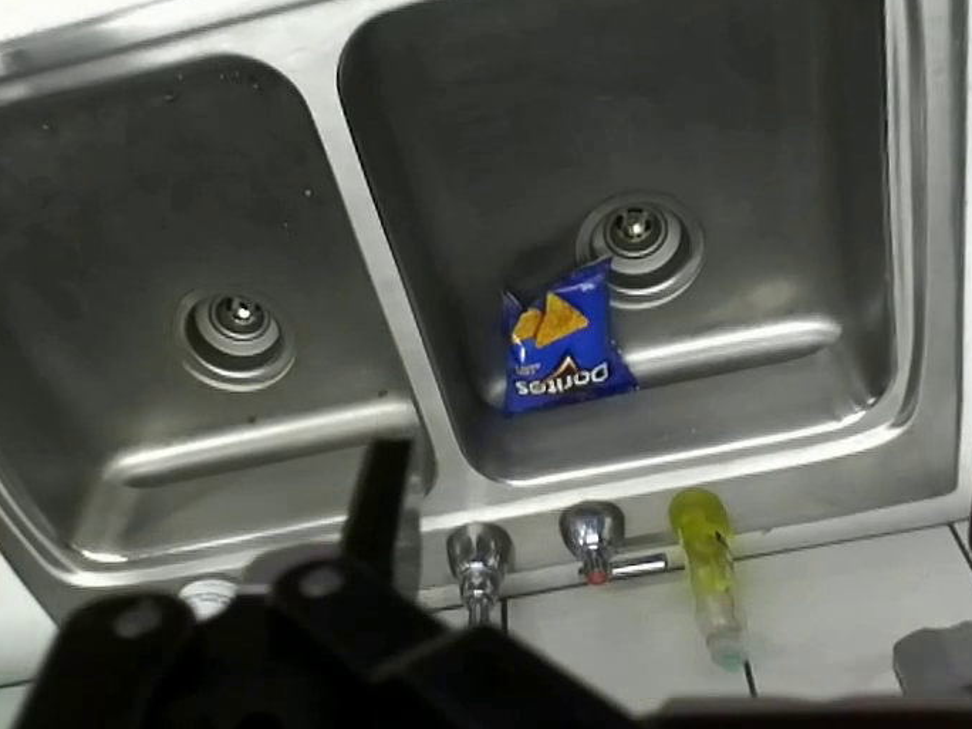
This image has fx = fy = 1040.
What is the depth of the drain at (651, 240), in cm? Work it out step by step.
Physical span: about 7.6 cm
Endpoints: (611, 269), (686, 215)
Apparent span = sqrt((686 - 611)^2 + (269 - 215)^2) = 92 px
Distance = focal length * physical span / apparent span = 1040 * 7.6 / 92 = 85.9 cm
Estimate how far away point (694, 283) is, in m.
0.892
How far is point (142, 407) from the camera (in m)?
0.959
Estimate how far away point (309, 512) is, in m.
0.907
